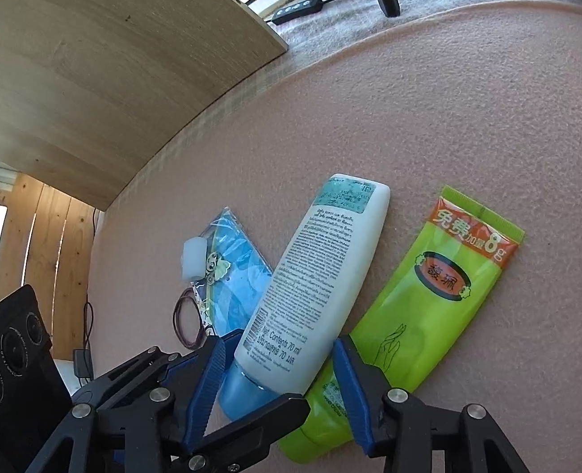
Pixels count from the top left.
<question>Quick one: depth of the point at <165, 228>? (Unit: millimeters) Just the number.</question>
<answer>292</answer>
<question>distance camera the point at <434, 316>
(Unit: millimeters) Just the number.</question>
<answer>100</answer>
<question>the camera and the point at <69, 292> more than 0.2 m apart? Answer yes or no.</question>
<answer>Yes.</answer>
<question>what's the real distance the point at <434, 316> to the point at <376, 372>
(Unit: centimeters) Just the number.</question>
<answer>3.6</answer>
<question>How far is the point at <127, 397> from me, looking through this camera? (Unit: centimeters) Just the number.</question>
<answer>11.1</answer>
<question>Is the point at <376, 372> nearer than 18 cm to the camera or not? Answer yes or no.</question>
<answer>Yes.</answer>
